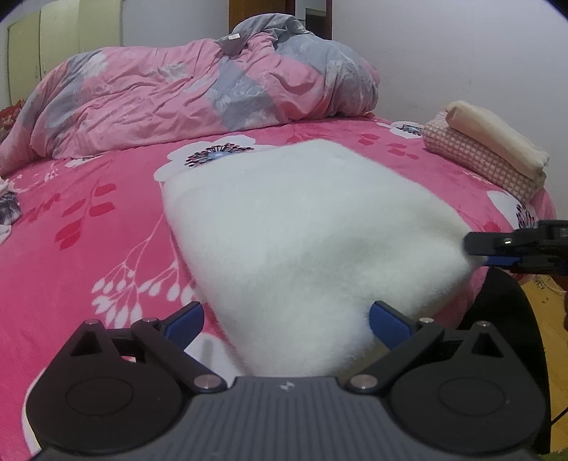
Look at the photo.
How big is the depth gap between the point at 318,310 and the point at 148,356? Round it.
=> 6 cm, approximately.
How big is the depth gap between the point at 207,118 and the point at 119,322? Round it.
=> 41 cm, approximately.
the depth at the point at 152,151? Round it.
=> I'd say 53 cm.
What's the distance from my viewpoint to the point at 178,155? Round it.
=> I'd estimate 51 cm.
Please report the distance between the lens and the point at 279,139. Round it.
=> Around 57 cm.
What's the spatial distance between the point at 279,139 and the point at 207,118? Round it.
=> About 19 cm apart.
Estimate how far the point at 119,322 lies from the point at 318,310 in the physical scene. Round it.
=> Approximately 15 cm.
Using depth, how far is the point at 148,356 from the point at 178,155? Round it.
=> roughly 52 cm
